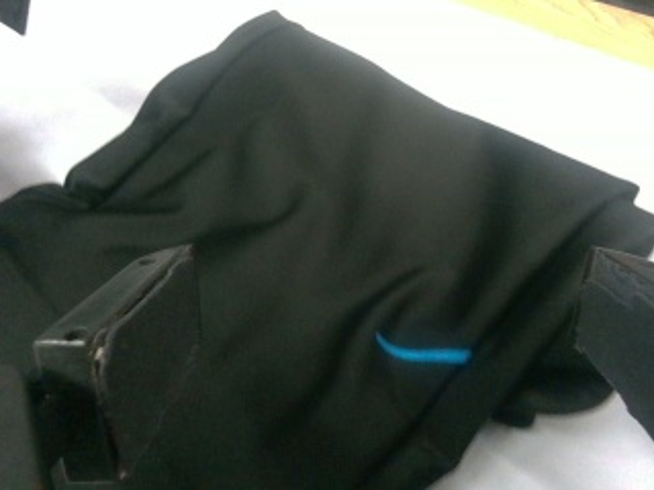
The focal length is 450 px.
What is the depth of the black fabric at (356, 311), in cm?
17.1
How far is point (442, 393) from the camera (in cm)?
13.9
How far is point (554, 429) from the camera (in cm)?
14.0
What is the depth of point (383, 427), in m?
0.133
